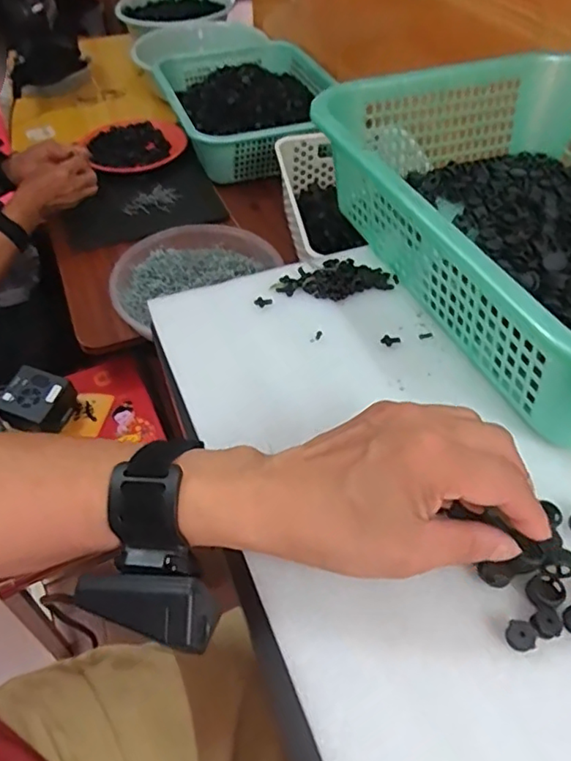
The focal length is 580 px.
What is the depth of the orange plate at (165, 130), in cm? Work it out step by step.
Opposite edges: (81, 142), (186, 135)
Real size ≈ 19.1 cm
Size in the image = √((186 - 81)² + (142 - 135)²) = 105 px
Distance = focal length · real size / size in the image = 580 · 19.1 / 105 = 105.5 cm
